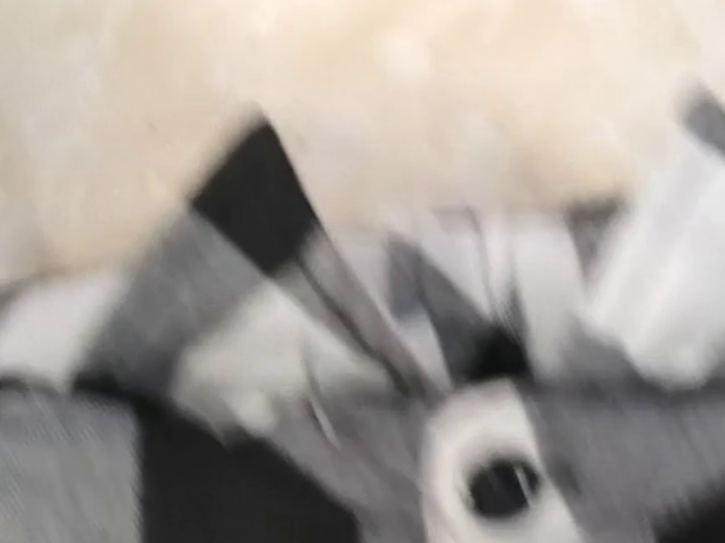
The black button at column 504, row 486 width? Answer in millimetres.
Close to 12 mm.
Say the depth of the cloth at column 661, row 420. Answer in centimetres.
13.5 cm or so.
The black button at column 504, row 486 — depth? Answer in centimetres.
Roughly 13.5 cm.
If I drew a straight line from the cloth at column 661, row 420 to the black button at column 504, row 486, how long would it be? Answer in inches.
1.1 in
